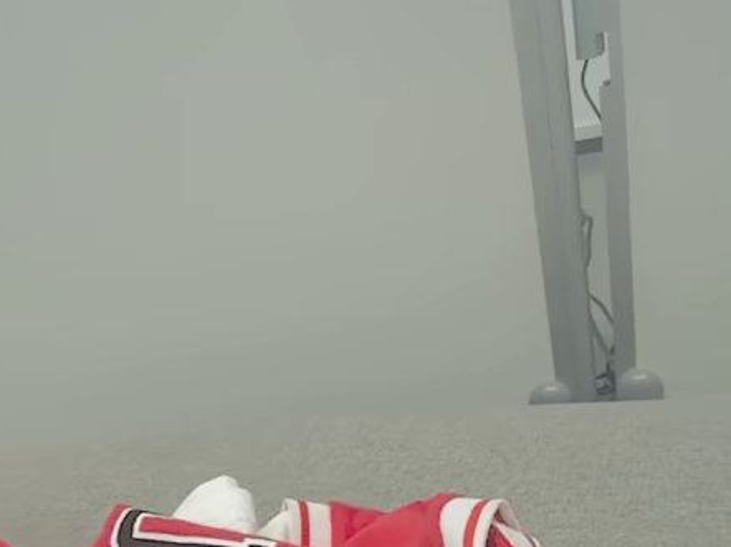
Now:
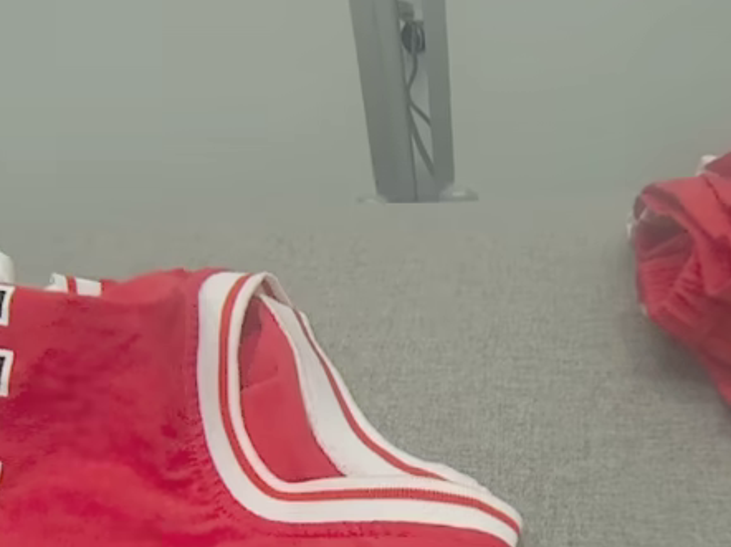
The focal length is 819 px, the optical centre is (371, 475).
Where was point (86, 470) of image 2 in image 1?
out of view
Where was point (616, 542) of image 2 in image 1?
out of view
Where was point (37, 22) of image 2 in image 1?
[242, 235]
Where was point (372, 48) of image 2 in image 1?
[556, 242]
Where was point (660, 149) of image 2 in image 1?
out of view
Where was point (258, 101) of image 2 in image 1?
[443, 295]
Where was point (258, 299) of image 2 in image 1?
[496, 529]
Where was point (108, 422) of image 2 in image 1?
out of view
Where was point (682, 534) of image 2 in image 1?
out of view
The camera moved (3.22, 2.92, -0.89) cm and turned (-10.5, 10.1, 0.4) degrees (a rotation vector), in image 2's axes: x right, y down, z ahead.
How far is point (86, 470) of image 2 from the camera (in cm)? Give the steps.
Same point in image 1: out of view, so can't triangulate
Depth ≈ 22.8 cm
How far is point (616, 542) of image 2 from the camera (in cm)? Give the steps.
Same point in image 1: out of view, so can't triangulate
Depth ≈ 21.9 cm
